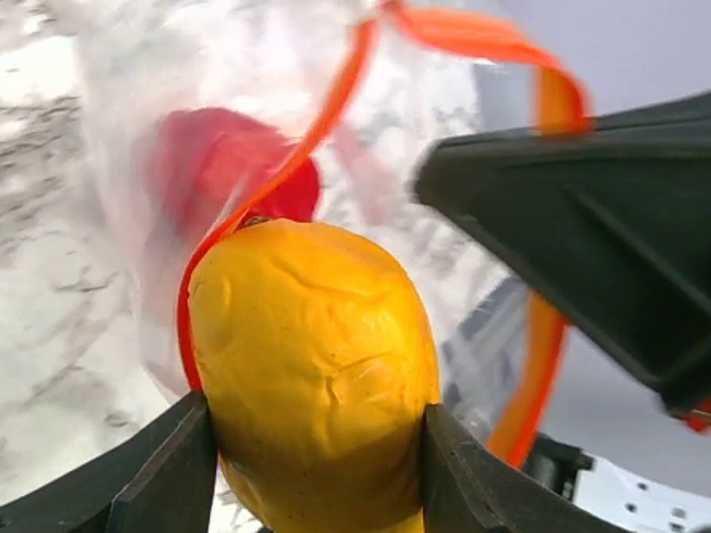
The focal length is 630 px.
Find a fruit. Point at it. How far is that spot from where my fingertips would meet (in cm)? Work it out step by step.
Where the fingertips would meet: pixel (314, 417), depth ≈ 14.9 cm
Fruit: pixel (314, 346), depth ≈ 12.3 cm
Ahead = object depth - fingertip depth = 12.3 - 14.9 = -2.6 cm
Right of the fingertips ≈ 0.1 cm
Down from the fingertips ≈ -1.7 cm
Distance = √(ahead² + right² + down²) = √((-2.6)² + 0.1² + (-1.7)²) = 3.1 cm
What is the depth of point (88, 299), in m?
0.31
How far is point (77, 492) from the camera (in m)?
0.09
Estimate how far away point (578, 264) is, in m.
0.15
